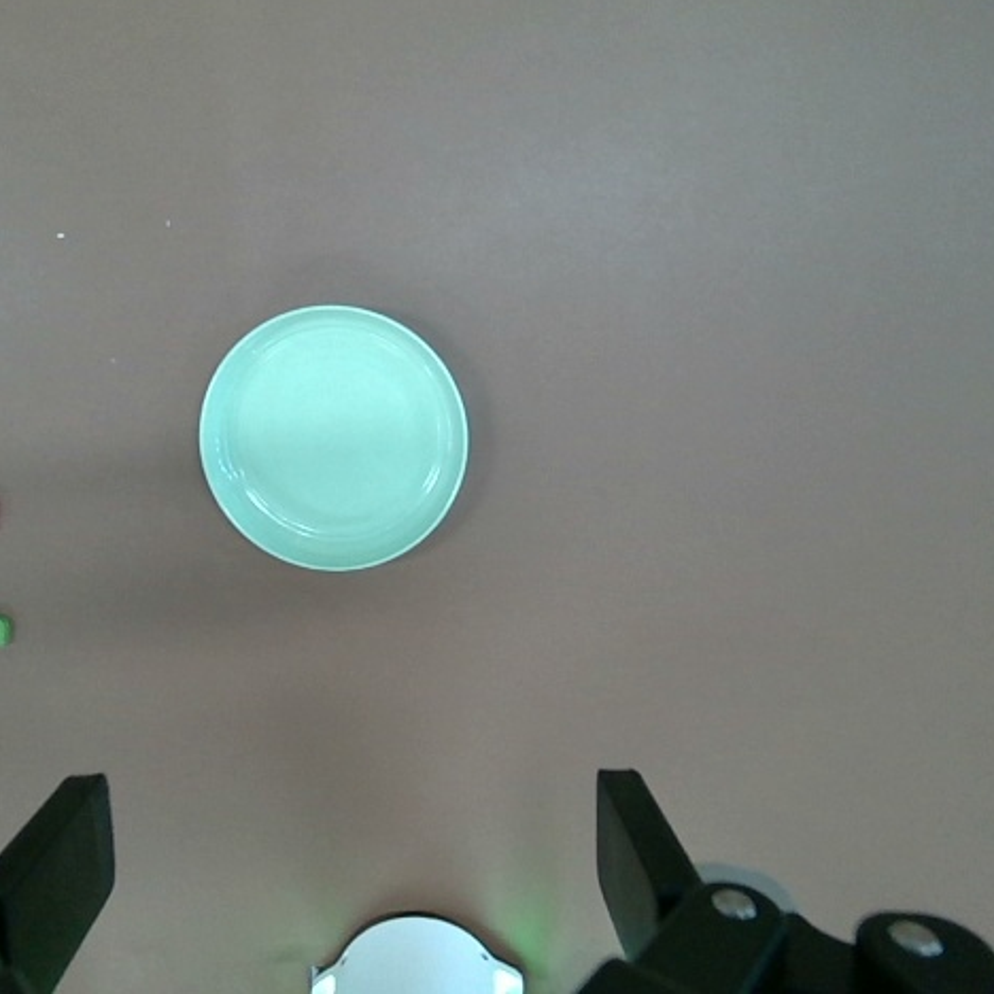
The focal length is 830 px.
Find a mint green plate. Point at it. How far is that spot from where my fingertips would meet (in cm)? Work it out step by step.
Where the fingertips would meet: at (354, 786), depth ≈ 16.4 cm
Mint green plate: at (334, 436), depth ≈ 62.6 cm
Ahead = object depth - fingertip depth = 62.6 - 16.4 = 46.2 cm
Right of the fingertips ≈ -4.5 cm
Down from the fingertips ≈ -9.9 cm
Distance = √(ahead² + right² + down²) = √(46.2² + (-4.5)² + (-9.9)²) = 47.5 cm
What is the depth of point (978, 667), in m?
0.65
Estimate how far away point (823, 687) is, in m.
0.66
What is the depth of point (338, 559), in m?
0.63
